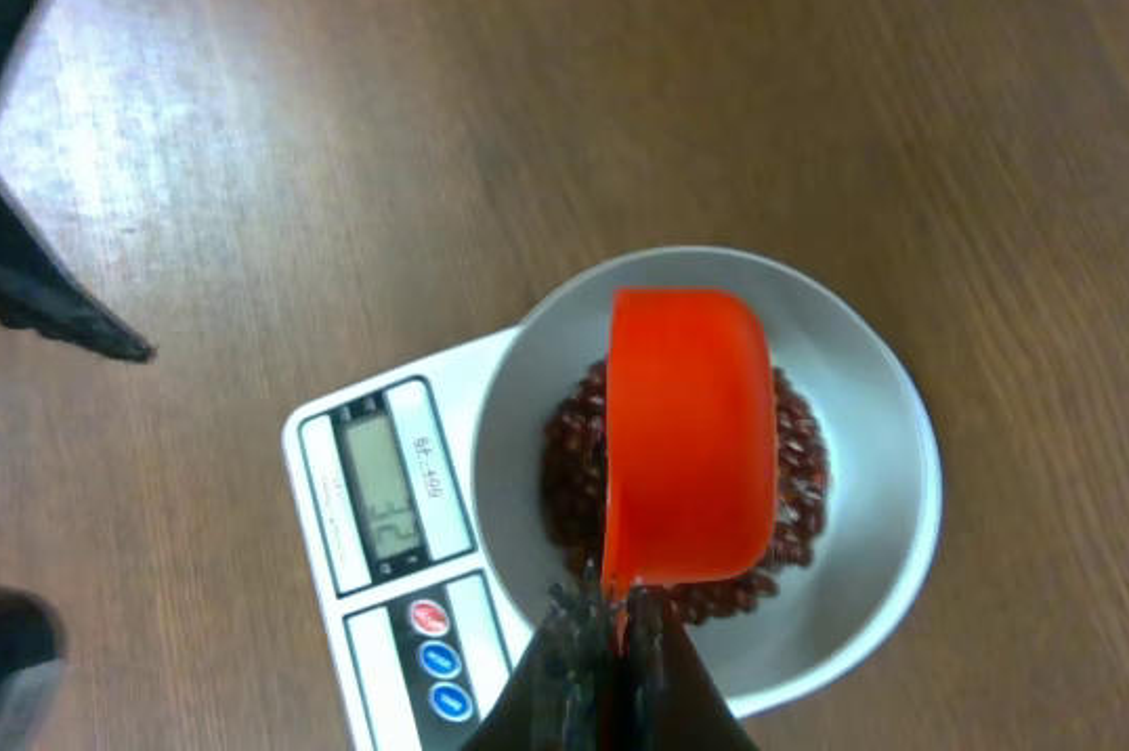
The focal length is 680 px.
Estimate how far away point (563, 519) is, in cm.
21.4
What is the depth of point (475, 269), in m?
0.285
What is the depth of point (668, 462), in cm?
10.5
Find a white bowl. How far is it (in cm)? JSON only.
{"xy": [781, 649], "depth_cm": 18.4}
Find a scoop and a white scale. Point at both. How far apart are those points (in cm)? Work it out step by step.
Scoop: at (693, 464), depth ≈ 10.5 cm
White scale: at (427, 628), depth ≈ 23.7 cm
Offset in the image plane ≈ 10.9 cm
Depth offset = 23.7 − 10.5 = 13.2 cm
Total distance = √(offset in the image plane² + depth offset²) = √(10.9² + 13.2²) = 17.1 cm
